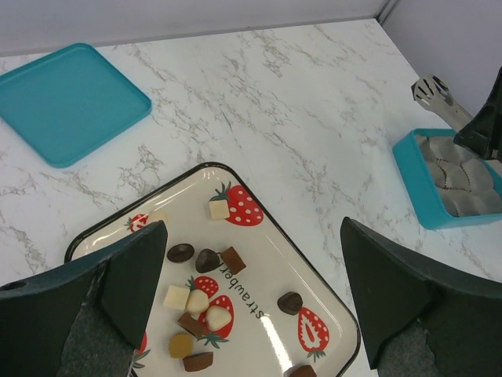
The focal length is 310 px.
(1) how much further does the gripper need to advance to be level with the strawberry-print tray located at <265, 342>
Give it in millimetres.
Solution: 23 mm.
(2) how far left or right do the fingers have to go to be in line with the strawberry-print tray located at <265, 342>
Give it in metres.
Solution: Right by 0.015 m.
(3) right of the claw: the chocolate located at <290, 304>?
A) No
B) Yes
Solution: B
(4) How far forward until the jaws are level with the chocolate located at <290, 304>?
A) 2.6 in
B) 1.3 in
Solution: A
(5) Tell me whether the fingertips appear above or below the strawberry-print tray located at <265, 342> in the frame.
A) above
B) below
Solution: A
